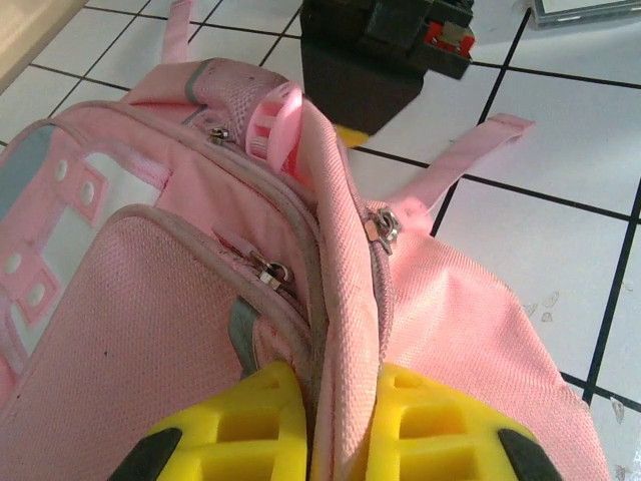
### camera to the spot at pixel 249,388 distance pls
The distance from the camera to the spot at pixel 249,388 is 0.078 m.

### Assess if the spot at pixel 546,245 is at a larger distance from the camera than the spot at pixel 324,51.
Yes

### Which has the lower depth value, the spot at pixel 198,17 or the spot at pixel 267,201?
The nearer to the camera, of the spot at pixel 198,17 and the spot at pixel 267,201, is the spot at pixel 267,201.

### Estimate the camera's range to the spot at pixel 25,172.
From the viewpoint of this photo, the spot at pixel 25,172 is 0.238 m away.

### Length of the straight line joining the spot at pixel 249,388 and the spot at pixel 198,17?
Taking depth into account, the spot at pixel 249,388 and the spot at pixel 198,17 are 0.445 m apart.

### In this image, is the spot at pixel 486,184 over 0.6 m away from the camera?
No

